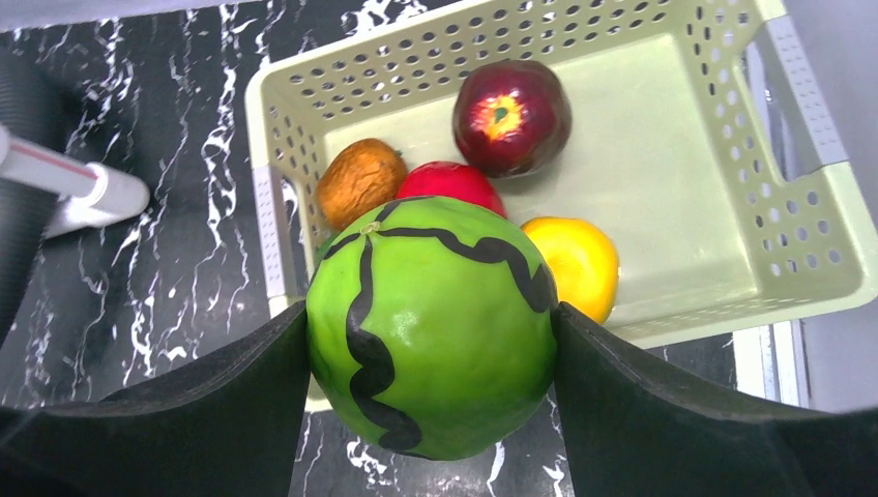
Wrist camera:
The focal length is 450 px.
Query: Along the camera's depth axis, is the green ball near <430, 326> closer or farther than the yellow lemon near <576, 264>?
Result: closer
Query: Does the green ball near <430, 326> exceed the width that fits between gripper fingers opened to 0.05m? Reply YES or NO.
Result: YES
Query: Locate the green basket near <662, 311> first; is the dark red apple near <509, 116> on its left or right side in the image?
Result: left
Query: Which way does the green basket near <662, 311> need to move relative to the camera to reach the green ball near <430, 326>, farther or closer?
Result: closer
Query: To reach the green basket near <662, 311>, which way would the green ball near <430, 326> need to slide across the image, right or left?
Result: right
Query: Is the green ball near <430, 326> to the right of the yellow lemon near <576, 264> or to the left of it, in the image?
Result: left
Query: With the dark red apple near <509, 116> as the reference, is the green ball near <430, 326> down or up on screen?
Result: down
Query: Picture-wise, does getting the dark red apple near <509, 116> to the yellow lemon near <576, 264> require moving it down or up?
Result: down
